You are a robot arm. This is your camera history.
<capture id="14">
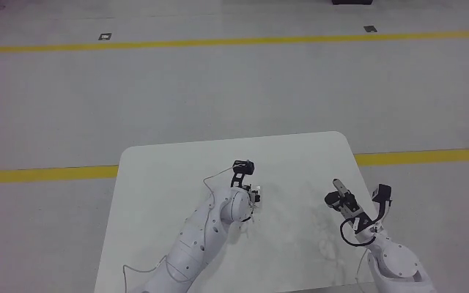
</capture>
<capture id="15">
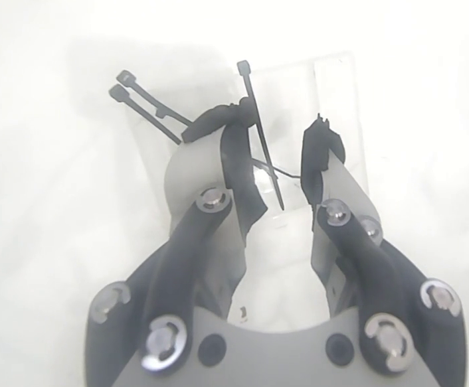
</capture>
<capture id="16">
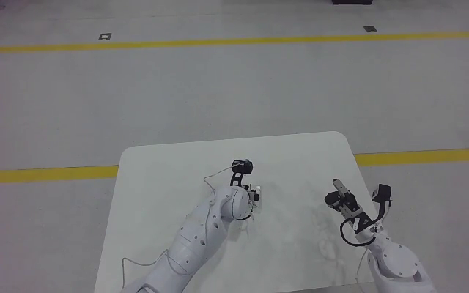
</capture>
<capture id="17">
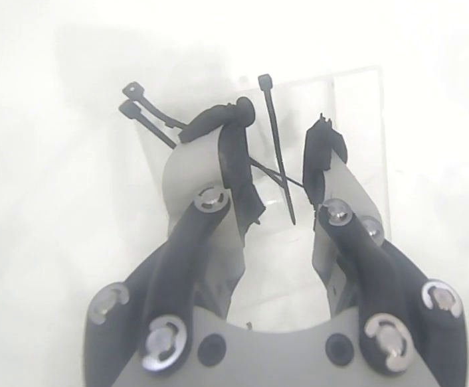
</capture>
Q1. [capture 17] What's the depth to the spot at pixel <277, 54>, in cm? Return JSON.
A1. {"answer_cm": 13.6}

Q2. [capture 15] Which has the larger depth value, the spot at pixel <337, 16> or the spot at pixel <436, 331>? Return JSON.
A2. {"answer": "spot at pixel <337, 16>"}

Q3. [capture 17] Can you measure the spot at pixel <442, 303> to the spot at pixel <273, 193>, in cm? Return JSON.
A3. {"answer_cm": 10.7}

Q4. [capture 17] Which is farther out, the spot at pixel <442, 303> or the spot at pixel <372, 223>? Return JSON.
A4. {"answer": "spot at pixel <372, 223>"}

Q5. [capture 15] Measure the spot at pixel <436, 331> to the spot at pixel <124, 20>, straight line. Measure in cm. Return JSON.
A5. {"answer_cm": 16.3}

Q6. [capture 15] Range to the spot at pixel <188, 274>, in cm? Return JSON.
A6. {"answer_cm": 7.9}

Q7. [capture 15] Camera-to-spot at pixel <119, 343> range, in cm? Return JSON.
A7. {"answer_cm": 7.4}

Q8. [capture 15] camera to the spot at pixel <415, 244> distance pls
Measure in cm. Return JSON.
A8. {"answer_cm": 20.5}

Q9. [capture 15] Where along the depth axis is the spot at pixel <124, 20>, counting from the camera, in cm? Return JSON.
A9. {"answer_cm": 13.7}

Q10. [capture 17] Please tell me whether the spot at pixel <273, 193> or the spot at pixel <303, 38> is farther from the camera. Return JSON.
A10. {"answer": "spot at pixel <273, 193>"}

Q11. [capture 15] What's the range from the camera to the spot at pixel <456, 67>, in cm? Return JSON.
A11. {"answer_cm": 15.6}

